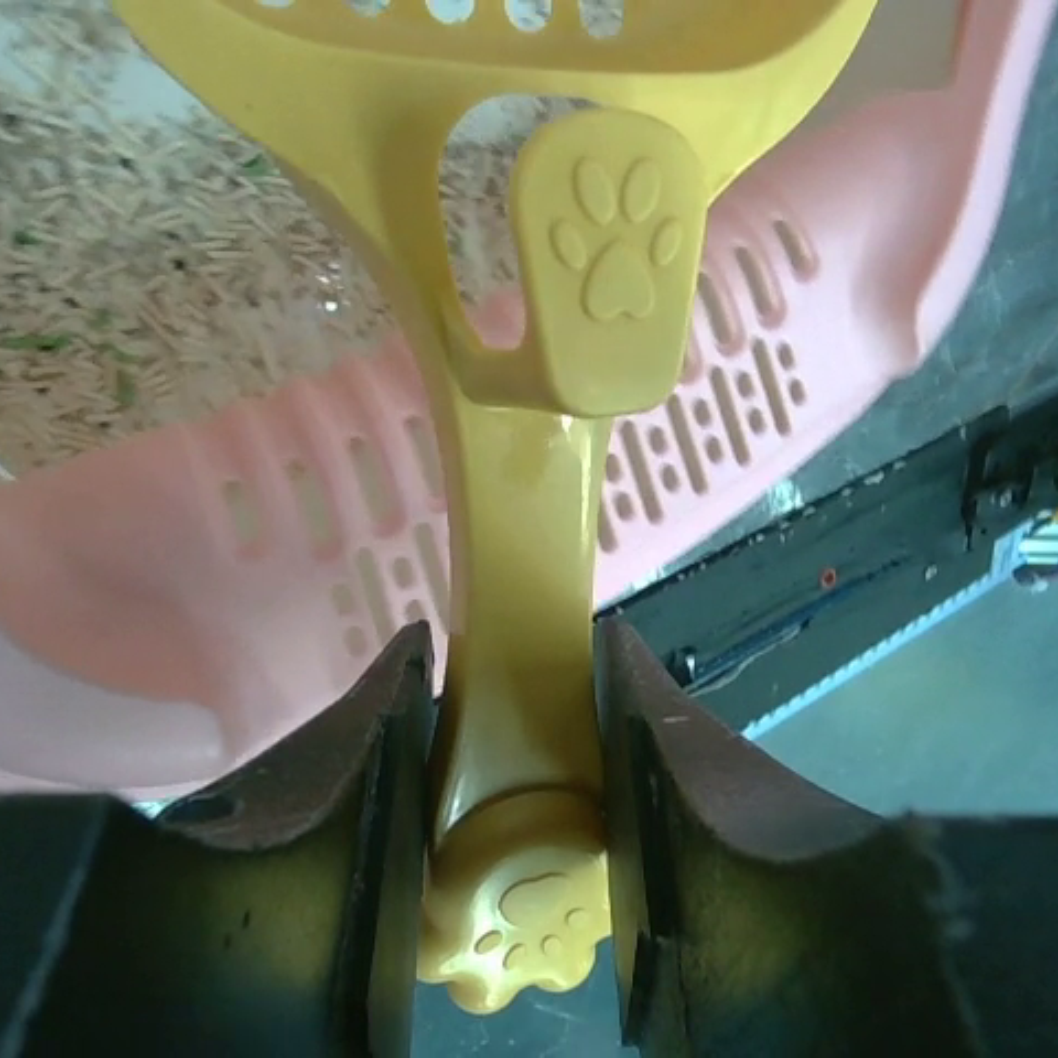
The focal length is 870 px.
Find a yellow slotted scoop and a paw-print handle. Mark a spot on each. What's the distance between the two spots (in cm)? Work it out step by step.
Yellow slotted scoop: pixel (702, 82), depth ≈ 9.4 cm
Paw-print handle: pixel (609, 203), depth ≈ 8.5 cm
Difference in the image plane ≈ 2.0 cm
Depth difference = 9.4 − 8.5 = 0.9 cm
Distance = √(difference in the image plane² + depth difference²) = √(2.0² + 0.9²) = 2.2 cm
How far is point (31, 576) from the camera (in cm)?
13.8
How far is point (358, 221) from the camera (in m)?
0.092
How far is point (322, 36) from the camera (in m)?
0.084
